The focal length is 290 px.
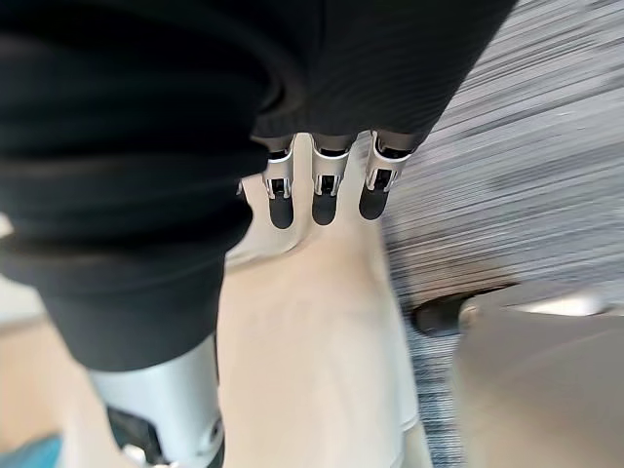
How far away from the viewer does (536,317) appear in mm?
238

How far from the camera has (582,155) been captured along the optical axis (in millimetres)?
487

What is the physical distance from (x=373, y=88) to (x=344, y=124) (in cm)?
1.3

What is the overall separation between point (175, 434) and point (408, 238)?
1.856 feet

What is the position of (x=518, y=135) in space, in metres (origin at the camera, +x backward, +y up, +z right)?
(-0.534, 0.201, 0.385)

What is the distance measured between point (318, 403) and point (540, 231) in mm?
485

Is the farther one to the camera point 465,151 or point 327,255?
point 465,151

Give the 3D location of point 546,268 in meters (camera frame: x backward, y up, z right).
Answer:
(-0.478, -0.037, 0.390)

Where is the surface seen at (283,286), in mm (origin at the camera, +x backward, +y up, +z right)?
(-249, -34, -18)

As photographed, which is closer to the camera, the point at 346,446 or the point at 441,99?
the point at 441,99

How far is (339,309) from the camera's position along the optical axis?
0.26m

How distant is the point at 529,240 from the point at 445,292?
15.9 cm

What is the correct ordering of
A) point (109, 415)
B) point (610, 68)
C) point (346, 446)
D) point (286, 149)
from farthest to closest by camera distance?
1. point (610, 68)
2. point (346, 446)
3. point (286, 149)
4. point (109, 415)

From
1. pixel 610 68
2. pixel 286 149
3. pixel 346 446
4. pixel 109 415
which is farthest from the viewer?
pixel 610 68

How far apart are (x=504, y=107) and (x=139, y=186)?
0.69m

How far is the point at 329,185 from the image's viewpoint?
0.503 ft

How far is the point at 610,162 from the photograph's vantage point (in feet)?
1.54

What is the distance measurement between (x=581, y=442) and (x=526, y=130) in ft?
1.84

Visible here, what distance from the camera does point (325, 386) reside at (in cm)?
23.3

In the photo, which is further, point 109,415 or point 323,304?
point 323,304

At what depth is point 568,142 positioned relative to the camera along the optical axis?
498 mm

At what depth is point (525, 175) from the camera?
51.7 cm

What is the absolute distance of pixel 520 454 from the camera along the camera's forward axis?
0.16m
